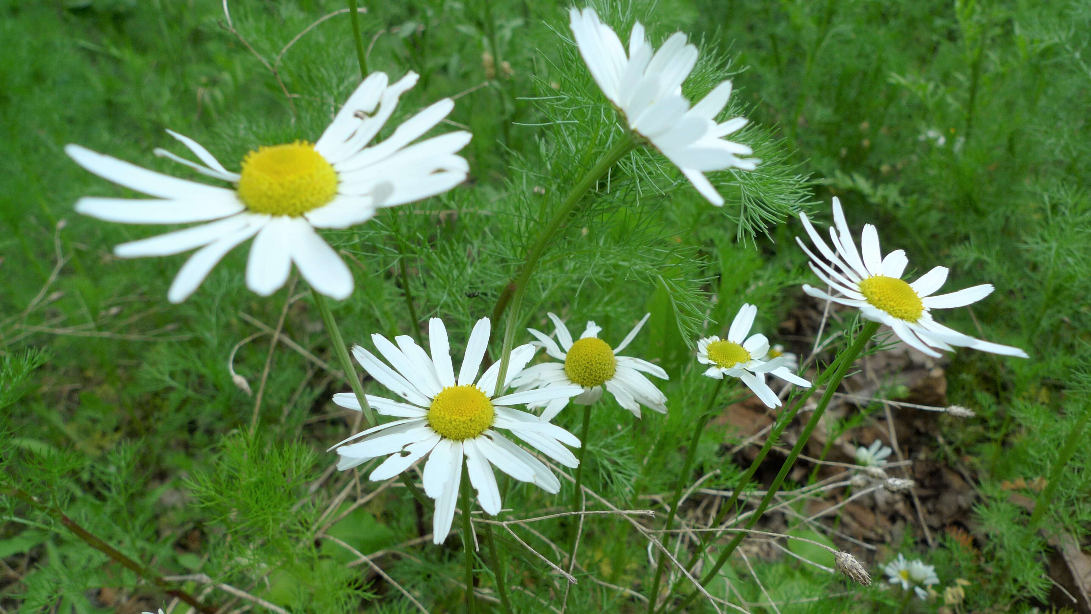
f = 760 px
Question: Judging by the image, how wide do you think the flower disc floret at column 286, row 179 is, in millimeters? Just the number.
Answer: 12

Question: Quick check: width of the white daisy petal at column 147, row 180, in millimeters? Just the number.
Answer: 6

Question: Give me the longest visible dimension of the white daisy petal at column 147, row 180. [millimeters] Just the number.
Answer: 21

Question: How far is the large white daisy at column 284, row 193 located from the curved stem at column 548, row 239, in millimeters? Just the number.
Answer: 35

